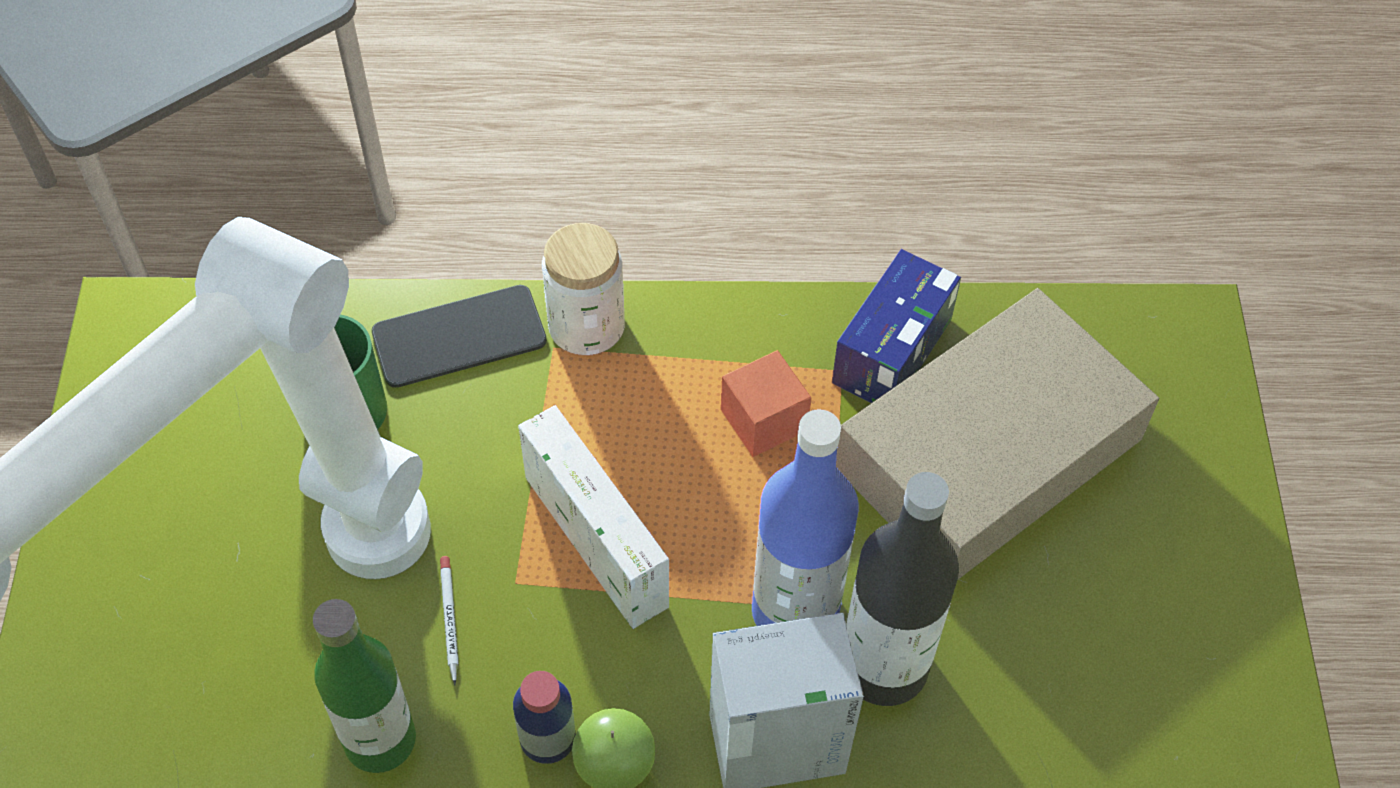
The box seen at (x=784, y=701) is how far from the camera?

1.30 m

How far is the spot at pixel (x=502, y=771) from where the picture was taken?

1.44 m

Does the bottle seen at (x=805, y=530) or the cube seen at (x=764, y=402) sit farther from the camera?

the cube

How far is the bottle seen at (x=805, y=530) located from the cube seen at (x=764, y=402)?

0.25 m

